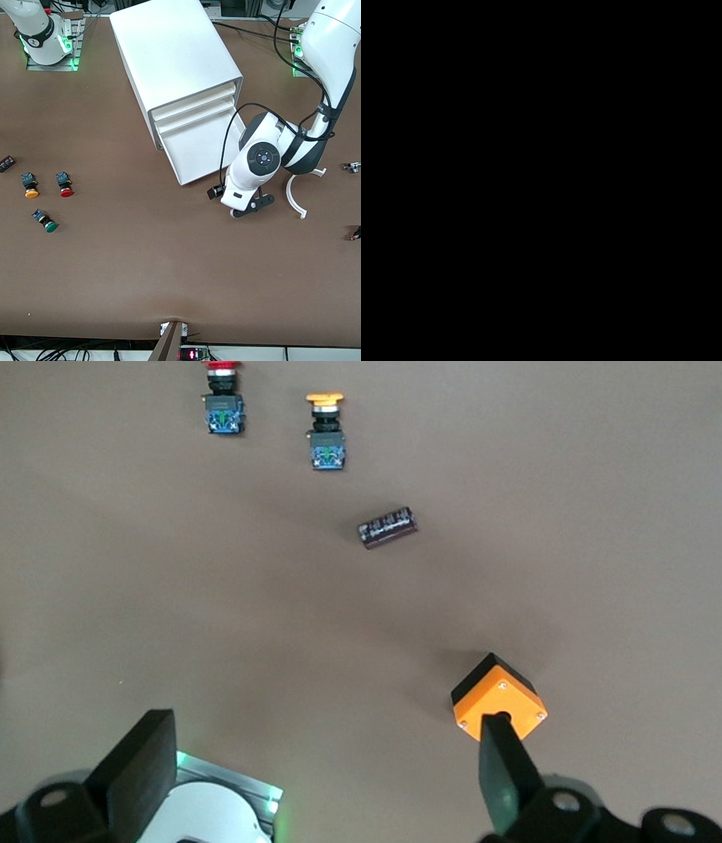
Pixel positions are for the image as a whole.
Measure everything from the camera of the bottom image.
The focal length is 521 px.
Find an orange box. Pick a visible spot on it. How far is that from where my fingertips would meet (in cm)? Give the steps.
Where the fingertips would meet: pixel (332, 726), depth ≈ 16.4 cm
Orange box: pixel (498, 700), depth ≈ 57.8 cm
Forward = object depth − fingertip depth = 57.8 − 16.4 = 41.4 cm
Right of the fingertips ≈ 15.8 cm
Down from the fingertips ≈ 12.1 cm
Straight-line distance = √(forward² + right² + down²) = √(41.4² + 15.8² + 12.1²) = 45.9 cm
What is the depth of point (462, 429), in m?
0.564
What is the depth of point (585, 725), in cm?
65.6
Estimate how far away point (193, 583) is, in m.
0.624
